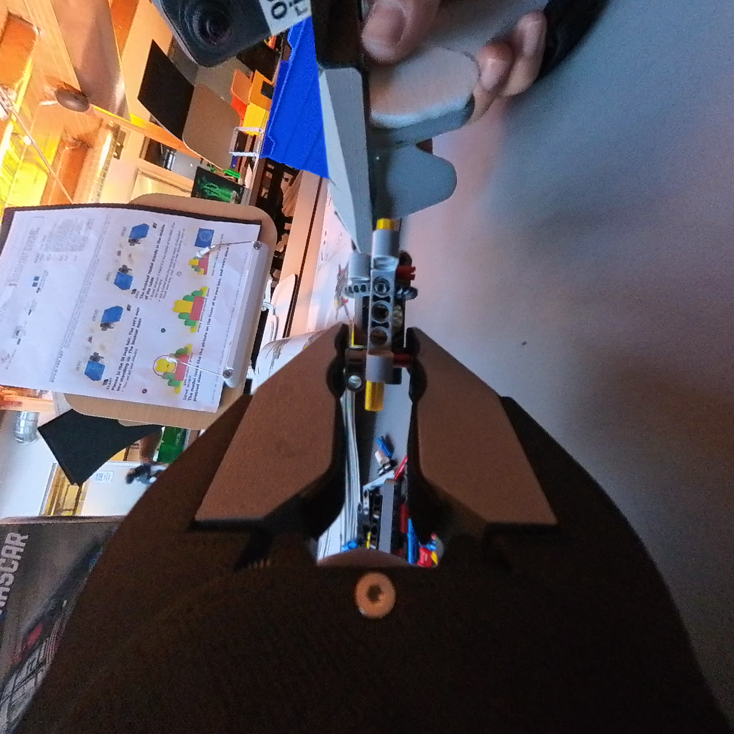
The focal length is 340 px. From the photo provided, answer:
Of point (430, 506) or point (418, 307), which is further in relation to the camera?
point (418, 307)

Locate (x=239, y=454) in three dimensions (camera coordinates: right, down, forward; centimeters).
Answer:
(-2.9, 2.0, 7.8)

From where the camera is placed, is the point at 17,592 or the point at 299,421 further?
the point at 17,592

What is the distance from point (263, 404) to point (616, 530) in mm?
82

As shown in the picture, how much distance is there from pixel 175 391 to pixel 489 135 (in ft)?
1.500

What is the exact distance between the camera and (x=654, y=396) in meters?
0.103

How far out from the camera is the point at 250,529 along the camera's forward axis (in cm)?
6.4

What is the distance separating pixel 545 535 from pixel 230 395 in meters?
0.457

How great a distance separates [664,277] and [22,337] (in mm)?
711

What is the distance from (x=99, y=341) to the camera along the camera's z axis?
1.569ft

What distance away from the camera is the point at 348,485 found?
241 millimetres

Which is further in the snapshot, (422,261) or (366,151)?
(422,261)

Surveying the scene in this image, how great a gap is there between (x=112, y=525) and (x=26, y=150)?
708.2 cm

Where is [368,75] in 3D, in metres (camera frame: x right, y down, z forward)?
(0.001, -0.112, 0.127)

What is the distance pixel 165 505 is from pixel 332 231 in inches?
15.89

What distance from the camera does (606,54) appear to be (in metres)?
0.141

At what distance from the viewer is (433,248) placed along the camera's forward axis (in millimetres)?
227

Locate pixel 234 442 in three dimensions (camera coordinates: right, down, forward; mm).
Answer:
(-31, 18, 81)

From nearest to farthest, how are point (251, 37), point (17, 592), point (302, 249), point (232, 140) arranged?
point (251, 37), point (17, 592), point (302, 249), point (232, 140)

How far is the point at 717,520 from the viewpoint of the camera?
86 millimetres

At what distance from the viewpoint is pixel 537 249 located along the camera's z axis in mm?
153

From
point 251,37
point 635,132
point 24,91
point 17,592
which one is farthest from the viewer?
point 24,91

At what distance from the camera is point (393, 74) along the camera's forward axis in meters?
0.128
